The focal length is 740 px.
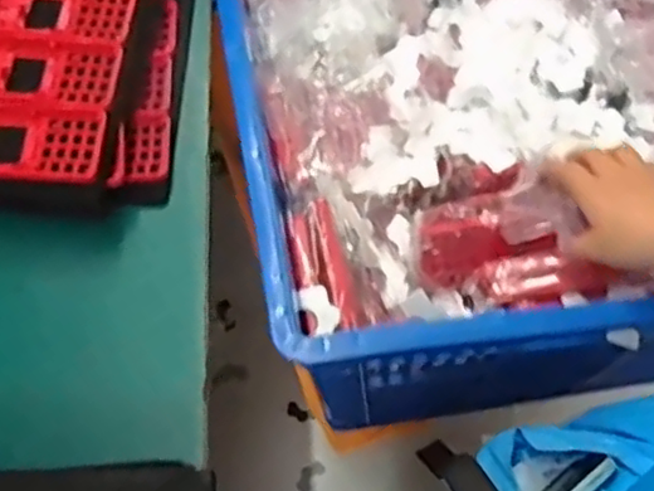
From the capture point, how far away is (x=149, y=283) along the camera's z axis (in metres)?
0.644

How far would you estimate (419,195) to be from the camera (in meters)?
0.694

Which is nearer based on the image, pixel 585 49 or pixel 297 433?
pixel 585 49

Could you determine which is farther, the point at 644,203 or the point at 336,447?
the point at 336,447

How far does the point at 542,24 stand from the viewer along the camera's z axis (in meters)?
0.717

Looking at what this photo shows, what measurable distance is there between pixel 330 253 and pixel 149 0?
301mm

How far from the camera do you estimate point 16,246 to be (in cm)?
62.9

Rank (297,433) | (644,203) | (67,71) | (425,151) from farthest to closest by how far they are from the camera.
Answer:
1. (297,433)
2. (425,151)
3. (67,71)
4. (644,203)

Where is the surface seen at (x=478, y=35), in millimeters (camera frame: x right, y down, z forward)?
(146, -202, 704)

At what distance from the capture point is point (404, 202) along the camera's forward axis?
699 millimetres

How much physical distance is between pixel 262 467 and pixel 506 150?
76.7cm

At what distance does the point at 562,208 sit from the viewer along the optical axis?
633 mm

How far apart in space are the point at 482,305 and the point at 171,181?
290mm

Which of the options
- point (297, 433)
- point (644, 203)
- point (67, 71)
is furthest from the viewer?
point (297, 433)

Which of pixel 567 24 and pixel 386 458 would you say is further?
pixel 386 458

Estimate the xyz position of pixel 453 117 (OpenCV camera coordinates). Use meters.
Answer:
(0.117, -0.119, 0.682)

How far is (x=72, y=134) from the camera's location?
60.2 centimetres

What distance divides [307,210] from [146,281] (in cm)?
15.1

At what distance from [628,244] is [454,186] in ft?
0.613

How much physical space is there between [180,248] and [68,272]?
0.095 m

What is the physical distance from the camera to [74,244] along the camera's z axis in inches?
25.20

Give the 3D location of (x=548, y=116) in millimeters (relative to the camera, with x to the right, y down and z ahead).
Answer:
(202, -118, 670)

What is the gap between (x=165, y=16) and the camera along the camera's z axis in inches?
27.79
